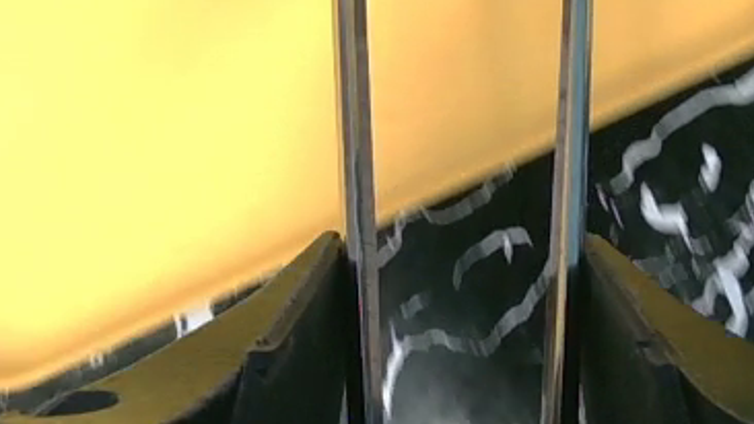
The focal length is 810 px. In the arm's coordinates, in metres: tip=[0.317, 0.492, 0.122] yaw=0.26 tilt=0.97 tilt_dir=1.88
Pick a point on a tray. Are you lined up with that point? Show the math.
Tray: at (71, 15)
Spot straight below the gripper: (489, 244)
Offset right in the picture ≈ -0.134 m
Offset up in the picture ≈ 0.075 m
Picture right, in the arm's axes = (cos(yaw), sin(yaw)) = (cos(0.26), sin(0.26)) = (0.966, 0.257)
Picture up, in the arm's axes = (-sin(yaw), cos(yaw)) = (-0.257, 0.966)
Move = offset right × picture right + offset up × picture up = -0.134 × (0.966, 0.257) + 0.075 × (-0.257, 0.966) = (-0.149, 0.038) m
New position = tip + move = (0.317, 0.492) + (-0.149, 0.038) = (0.168, 0.530) m
Length of the move = √((-0.149)² + 0.038²) = 0.154 m
Lined up (within 0.02 m)? 0.154 ≥ 0.02, so no
